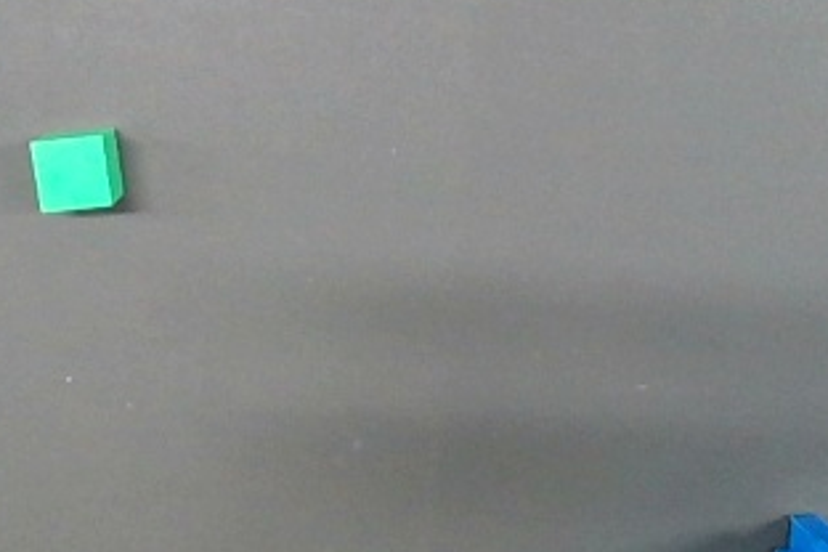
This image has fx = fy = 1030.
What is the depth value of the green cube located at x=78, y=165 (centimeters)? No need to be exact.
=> 50 cm.
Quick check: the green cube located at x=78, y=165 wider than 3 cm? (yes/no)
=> Yes.
